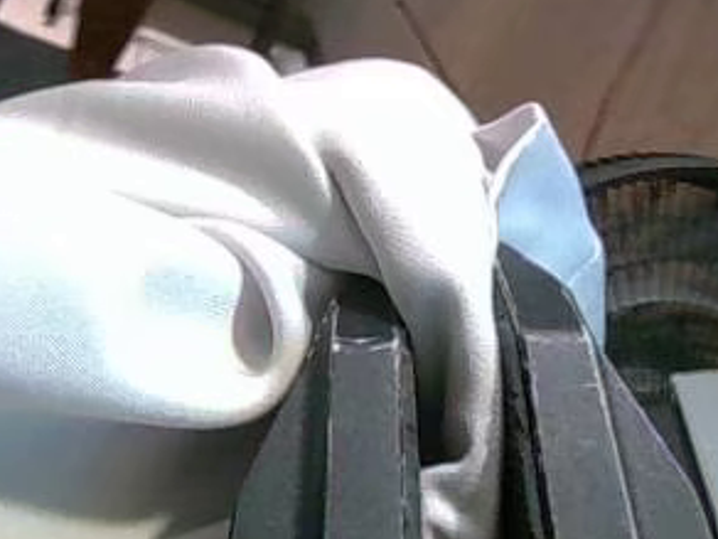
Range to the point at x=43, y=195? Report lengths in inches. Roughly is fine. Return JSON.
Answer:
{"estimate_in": 4}
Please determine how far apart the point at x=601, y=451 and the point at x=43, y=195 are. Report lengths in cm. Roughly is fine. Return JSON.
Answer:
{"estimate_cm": 5}
